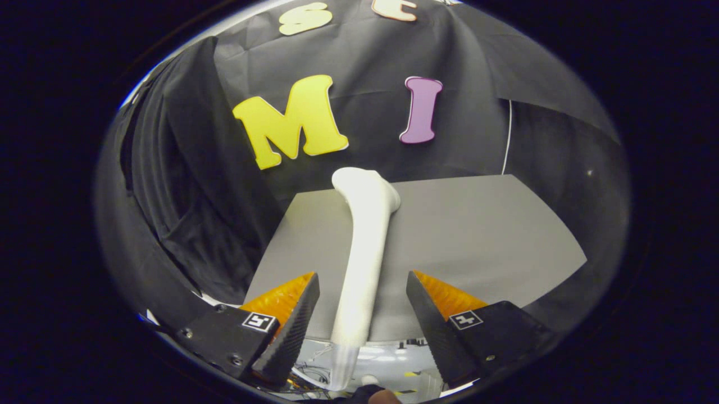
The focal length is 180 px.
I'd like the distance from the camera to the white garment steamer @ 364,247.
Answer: 16.0 centimetres
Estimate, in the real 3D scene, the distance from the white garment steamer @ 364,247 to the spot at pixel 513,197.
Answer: 29.1 centimetres
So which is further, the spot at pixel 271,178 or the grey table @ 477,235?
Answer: the spot at pixel 271,178
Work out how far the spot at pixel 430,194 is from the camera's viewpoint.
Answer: 29.5 centimetres
